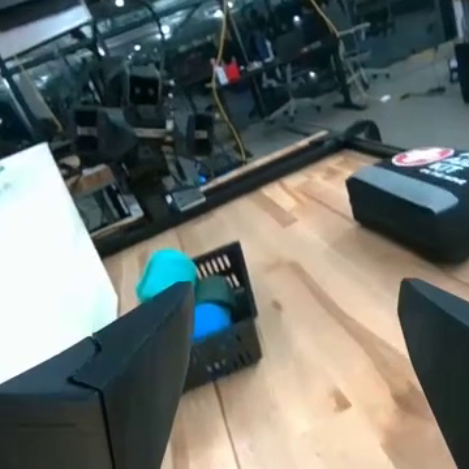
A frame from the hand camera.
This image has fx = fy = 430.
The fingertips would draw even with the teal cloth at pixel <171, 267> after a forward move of 273 millimetres.
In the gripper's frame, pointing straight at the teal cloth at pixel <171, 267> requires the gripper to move down.
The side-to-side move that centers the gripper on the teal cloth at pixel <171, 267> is 104 millimetres to the left.
